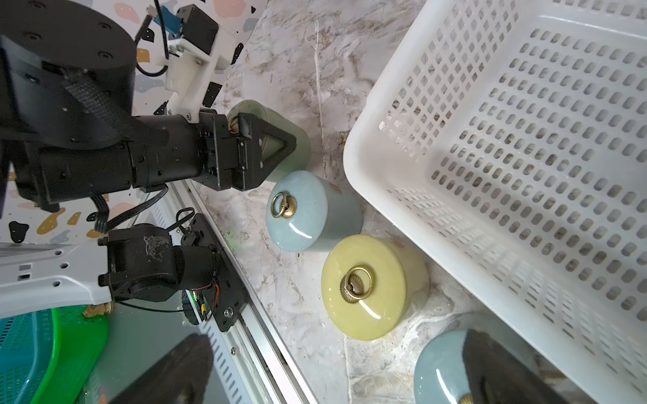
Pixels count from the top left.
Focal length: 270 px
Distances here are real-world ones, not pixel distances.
The vector from the point at 243,275 to the point at 119,57 has a length of 33.0 centimeters.
The camera sees the point at 627,144 at a depth of 19.9 centimeters.
The scene depth at the point at 37,378 is 56.7 centimeters.
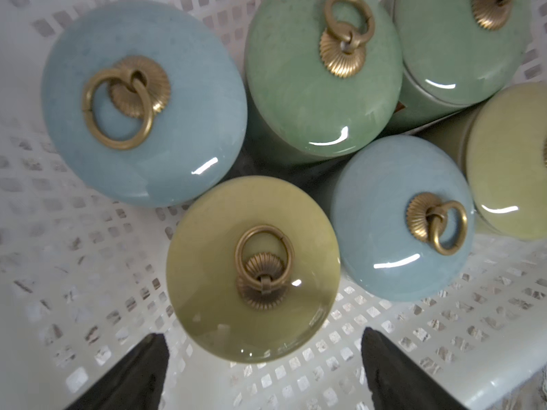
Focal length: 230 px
The vector from the point at 355,133 to the point at 264,110 has a length of 4.4 centimeters.
The camera sees the point at 197,40 at a depth of 9.3 centimeters.
The scene depth at the point at 243,120 is 10.0 centimeters.
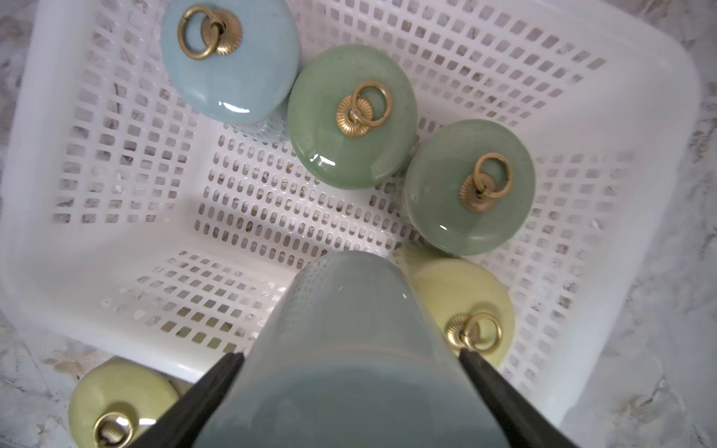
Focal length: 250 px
The vector from the point at 140,67 to the point at 165,354 has a length of 16.9 centimeters.
The camera sees the point at 450,36 at a depth of 16.9 centimeters.
The scene depth at the point at 263,183 is 23.7 centimeters.
